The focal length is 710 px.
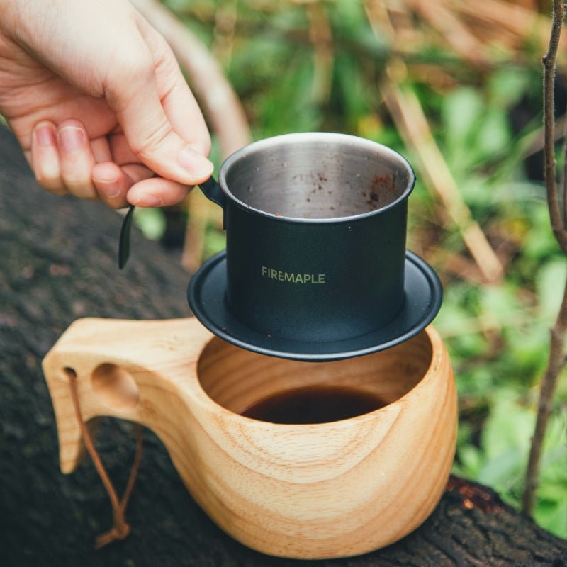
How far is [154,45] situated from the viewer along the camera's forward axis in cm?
116

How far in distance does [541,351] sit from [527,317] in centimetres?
17

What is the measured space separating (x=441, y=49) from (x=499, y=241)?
32.8 inches

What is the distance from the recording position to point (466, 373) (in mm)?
1911

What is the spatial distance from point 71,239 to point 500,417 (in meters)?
1.08

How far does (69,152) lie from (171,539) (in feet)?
2.07

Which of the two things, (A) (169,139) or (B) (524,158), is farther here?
(B) (524,158)

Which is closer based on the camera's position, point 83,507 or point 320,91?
point 83,507

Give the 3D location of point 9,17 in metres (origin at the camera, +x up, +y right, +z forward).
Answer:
(0.41, -0.42, 1.08)

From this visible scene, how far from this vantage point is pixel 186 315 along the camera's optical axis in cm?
149

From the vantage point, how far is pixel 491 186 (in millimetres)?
2400

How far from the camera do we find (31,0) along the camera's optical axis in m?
1.04

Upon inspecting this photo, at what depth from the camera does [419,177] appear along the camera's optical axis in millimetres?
2559

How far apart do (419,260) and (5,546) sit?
89 cm

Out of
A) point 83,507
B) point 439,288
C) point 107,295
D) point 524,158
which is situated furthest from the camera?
point 524,158

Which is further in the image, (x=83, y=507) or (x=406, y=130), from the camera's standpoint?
(x=406, y=130)

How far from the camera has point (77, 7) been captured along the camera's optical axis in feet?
3.37

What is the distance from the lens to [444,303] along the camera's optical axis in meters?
2.11

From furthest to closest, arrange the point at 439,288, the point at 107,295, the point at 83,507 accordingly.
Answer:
the point at 107,295
the point at 83,507
the point at 439,288

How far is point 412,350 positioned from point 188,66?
1615 mm

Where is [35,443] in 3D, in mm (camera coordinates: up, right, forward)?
(-290, -450, 1280)

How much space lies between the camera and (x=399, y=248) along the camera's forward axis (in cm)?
88

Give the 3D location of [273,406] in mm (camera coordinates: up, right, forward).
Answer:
(-186, -14, 1067)
